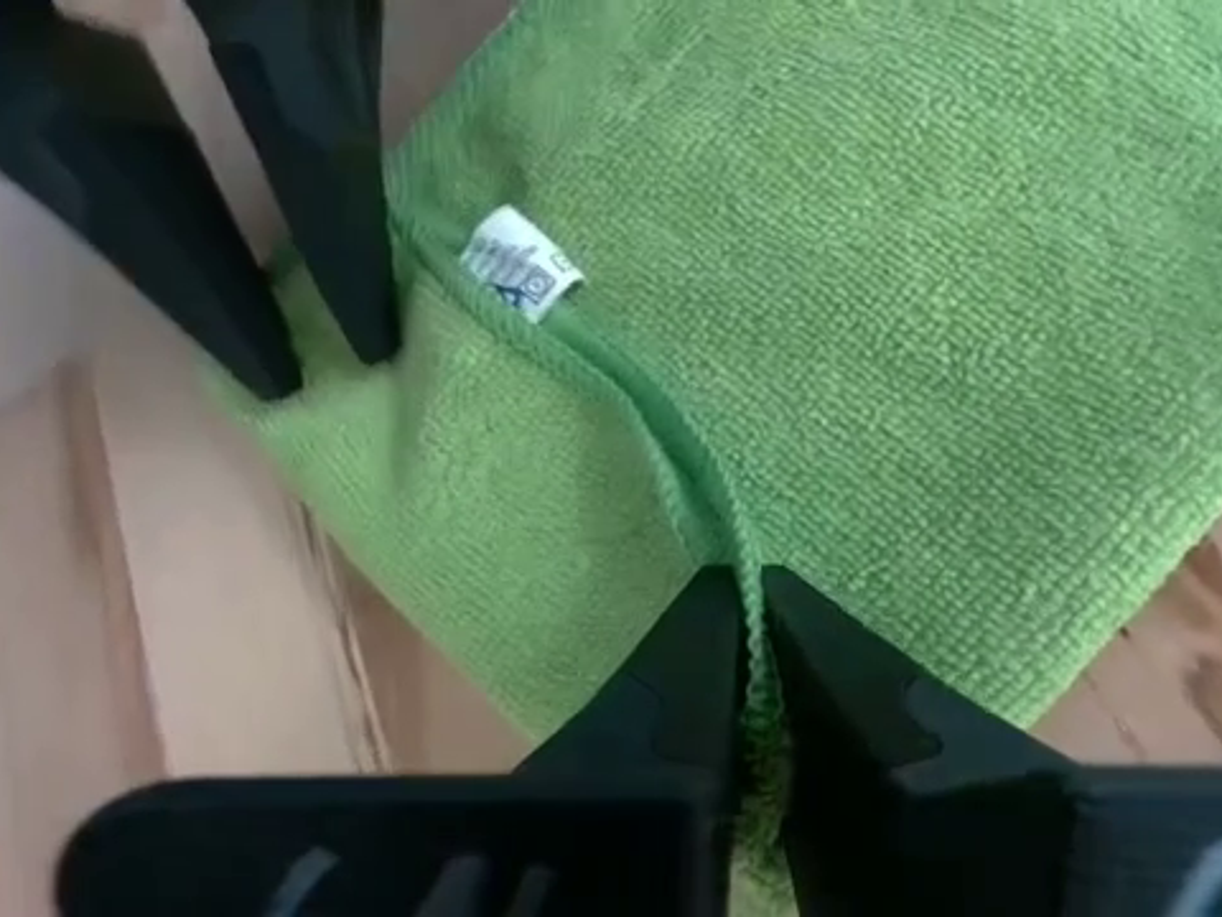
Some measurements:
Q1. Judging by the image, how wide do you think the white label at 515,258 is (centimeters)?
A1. 1.3

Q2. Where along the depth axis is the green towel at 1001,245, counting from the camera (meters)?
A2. 0.128

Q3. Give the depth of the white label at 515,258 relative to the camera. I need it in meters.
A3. 0.145

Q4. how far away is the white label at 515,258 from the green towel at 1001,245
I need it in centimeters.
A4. 8.1

